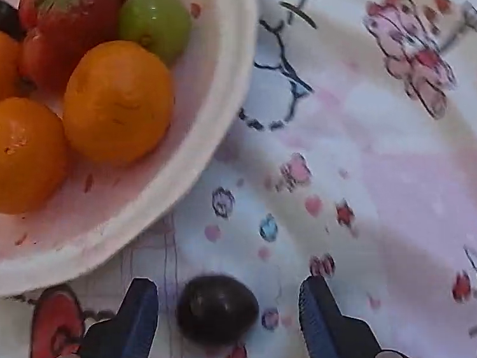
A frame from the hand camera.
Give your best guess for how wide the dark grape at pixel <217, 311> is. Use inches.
1.0 in.
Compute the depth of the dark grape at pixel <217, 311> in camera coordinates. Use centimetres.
11.4 cm.
